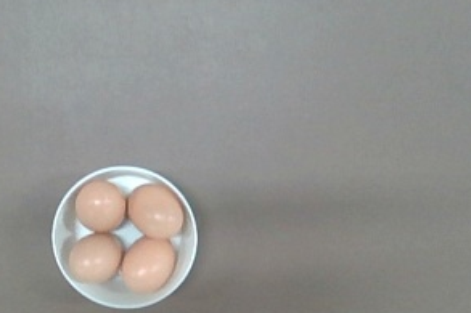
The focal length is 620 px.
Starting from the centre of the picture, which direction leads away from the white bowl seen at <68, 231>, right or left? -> right
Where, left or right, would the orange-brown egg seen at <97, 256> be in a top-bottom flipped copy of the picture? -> left
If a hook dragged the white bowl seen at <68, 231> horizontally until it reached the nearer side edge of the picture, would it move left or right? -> left
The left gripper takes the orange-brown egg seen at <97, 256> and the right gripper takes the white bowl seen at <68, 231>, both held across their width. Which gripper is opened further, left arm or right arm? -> right arm
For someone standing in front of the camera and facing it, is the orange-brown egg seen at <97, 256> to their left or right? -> right
